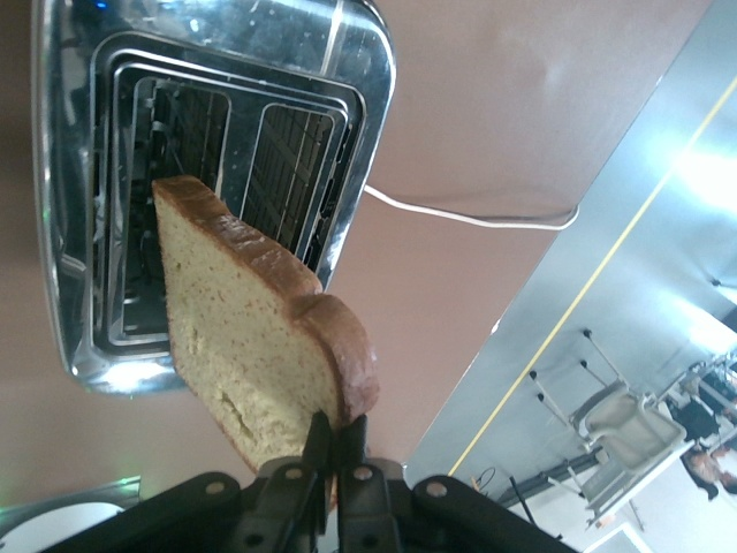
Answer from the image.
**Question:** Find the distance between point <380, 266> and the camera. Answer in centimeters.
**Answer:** 58.4 centimeters

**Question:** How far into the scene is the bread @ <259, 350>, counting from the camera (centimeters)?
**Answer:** 16.7 centimeters

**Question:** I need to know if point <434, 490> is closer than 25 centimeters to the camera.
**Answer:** yes

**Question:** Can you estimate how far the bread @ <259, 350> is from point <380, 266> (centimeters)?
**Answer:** 42.2 centimeters

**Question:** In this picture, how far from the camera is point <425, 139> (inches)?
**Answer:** 19.3 inches

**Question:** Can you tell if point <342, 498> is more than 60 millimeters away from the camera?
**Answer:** yes

